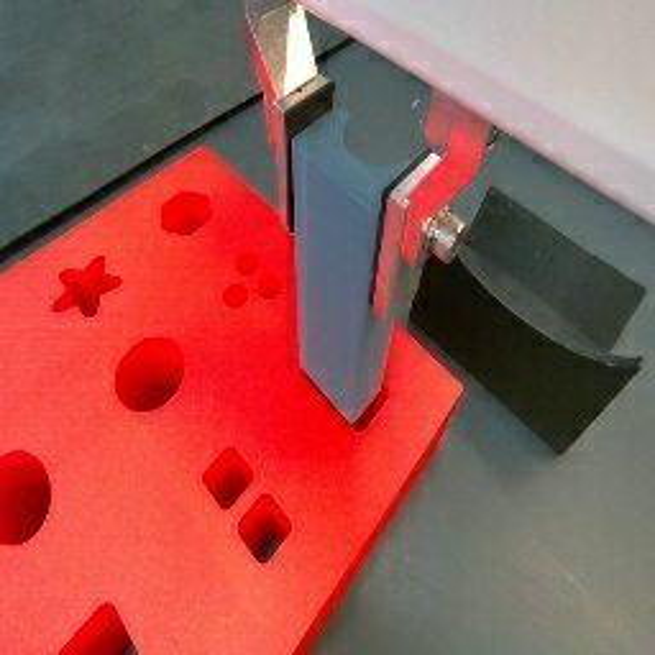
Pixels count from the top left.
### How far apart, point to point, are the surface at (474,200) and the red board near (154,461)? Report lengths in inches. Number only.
12.3

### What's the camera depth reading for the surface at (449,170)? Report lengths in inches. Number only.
3.8

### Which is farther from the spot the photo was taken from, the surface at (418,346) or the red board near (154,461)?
surface at (418,346)

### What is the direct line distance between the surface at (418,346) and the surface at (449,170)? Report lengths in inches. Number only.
5.2

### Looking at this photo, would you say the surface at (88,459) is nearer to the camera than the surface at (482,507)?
yes

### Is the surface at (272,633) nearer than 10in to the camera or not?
yes

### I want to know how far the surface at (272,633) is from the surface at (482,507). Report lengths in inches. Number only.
5.4

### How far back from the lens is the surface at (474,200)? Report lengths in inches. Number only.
14.3

